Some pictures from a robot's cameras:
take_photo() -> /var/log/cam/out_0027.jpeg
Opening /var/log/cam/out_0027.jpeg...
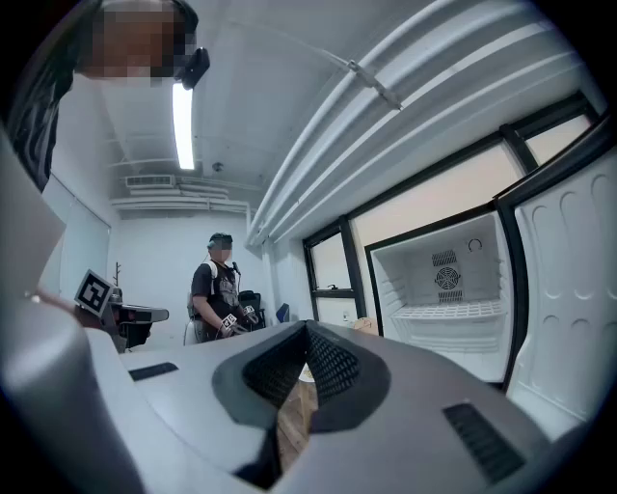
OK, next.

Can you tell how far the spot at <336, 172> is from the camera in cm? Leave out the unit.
120

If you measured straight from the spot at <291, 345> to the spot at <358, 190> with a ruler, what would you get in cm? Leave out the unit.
128

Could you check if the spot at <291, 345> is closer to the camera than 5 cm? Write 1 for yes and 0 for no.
0

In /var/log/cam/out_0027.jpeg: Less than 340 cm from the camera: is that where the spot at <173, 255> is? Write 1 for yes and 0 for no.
1

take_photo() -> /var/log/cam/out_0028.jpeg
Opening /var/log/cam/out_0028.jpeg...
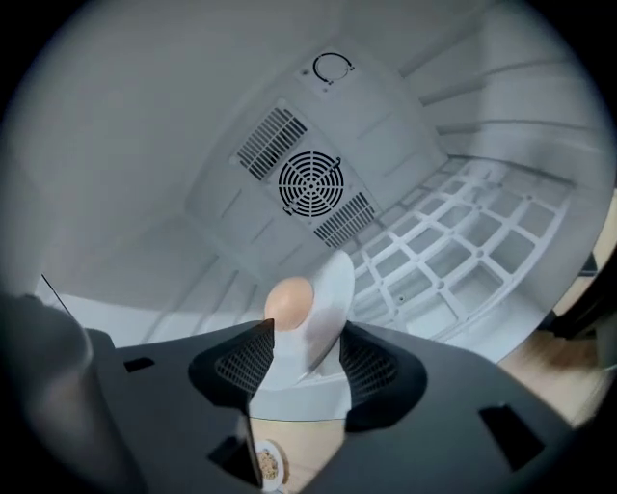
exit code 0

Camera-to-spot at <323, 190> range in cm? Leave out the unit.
18

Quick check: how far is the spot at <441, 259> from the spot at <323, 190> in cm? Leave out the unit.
25

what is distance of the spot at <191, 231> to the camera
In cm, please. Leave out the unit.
20

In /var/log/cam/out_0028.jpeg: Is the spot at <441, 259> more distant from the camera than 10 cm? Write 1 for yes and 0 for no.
1

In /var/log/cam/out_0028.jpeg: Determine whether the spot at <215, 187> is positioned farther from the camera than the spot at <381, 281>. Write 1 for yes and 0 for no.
0

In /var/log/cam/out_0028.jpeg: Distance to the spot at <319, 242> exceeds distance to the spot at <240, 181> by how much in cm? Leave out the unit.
5

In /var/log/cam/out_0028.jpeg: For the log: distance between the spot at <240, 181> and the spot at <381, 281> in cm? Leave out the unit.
29

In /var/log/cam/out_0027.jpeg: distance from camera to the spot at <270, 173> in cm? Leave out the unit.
249

